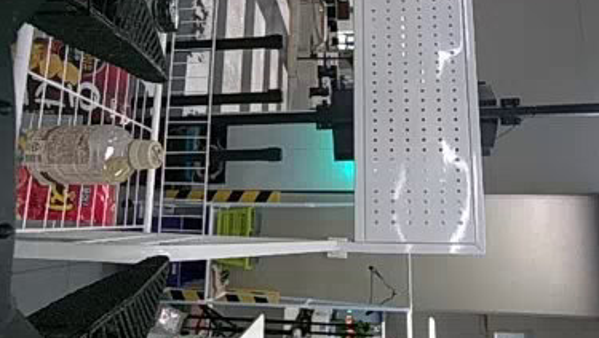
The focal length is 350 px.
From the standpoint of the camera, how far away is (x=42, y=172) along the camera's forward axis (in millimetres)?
356

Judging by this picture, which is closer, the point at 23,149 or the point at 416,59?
the point at 23,149

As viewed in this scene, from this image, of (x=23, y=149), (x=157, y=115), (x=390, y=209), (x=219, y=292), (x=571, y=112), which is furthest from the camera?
(x=219, y=292)

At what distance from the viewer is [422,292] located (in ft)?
6.671

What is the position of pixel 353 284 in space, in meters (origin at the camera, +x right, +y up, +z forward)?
(0.328, -0.699, 2.087)

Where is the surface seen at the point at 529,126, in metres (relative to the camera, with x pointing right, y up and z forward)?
(1.672, 0.308, 2.473)

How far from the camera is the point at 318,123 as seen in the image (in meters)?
1.521

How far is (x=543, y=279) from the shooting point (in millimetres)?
1949

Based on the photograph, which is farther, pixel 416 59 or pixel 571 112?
pixel 571 112

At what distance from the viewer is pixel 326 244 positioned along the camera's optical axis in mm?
499

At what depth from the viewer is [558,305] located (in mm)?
1915

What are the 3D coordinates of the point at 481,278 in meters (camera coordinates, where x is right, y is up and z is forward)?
(1.065, -0.641, 2.000)

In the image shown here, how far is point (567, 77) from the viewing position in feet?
7.958

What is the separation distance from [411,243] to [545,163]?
2428 mm

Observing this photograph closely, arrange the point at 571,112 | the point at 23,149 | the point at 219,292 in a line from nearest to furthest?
the point at 23,149 < the point at 571,112 < the point at 219,292

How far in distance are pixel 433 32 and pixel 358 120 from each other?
192 mm

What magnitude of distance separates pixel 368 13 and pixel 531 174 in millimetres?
2417

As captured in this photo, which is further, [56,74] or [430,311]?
[430,311]

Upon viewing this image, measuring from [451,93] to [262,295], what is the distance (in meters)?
1.872

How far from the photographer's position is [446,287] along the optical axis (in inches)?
79.50

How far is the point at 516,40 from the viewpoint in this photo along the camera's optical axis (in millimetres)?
2588

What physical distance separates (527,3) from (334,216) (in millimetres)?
2226

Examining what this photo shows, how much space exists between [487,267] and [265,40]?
71.32 inches
